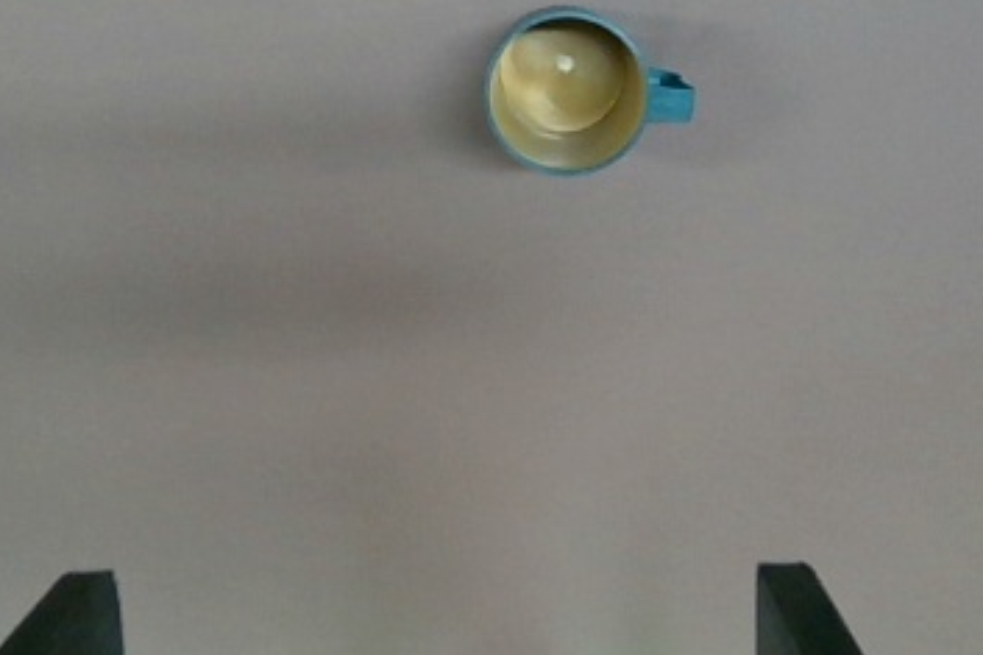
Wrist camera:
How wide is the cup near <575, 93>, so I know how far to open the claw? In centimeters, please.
9.6 cm
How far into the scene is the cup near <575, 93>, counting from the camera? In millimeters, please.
615 mm
